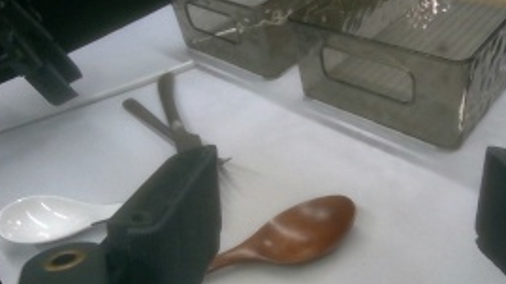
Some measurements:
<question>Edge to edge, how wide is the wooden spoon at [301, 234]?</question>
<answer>I'd estimate 2.9 centimetres.</answer>
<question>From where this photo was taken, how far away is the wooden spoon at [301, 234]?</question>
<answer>Depth: 24.3 centimetres.</answer>
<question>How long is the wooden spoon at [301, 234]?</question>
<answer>Looks like 9.2 centimetres.</answer>
